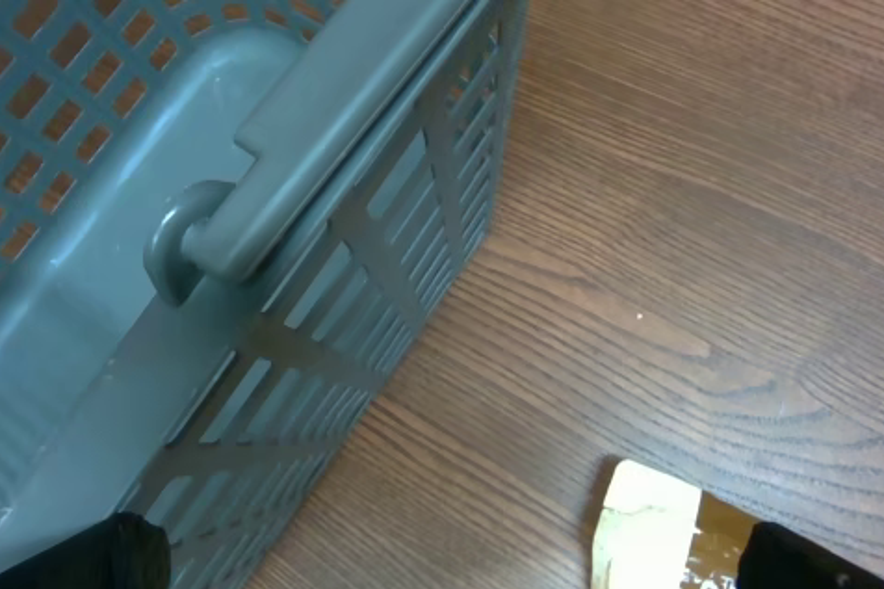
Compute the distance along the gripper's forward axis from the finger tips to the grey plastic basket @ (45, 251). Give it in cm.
28.8 centimeters
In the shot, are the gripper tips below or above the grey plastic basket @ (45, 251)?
below
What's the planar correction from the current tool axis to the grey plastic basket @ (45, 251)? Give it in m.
left: 0.251 meters; down: 0.046 meters
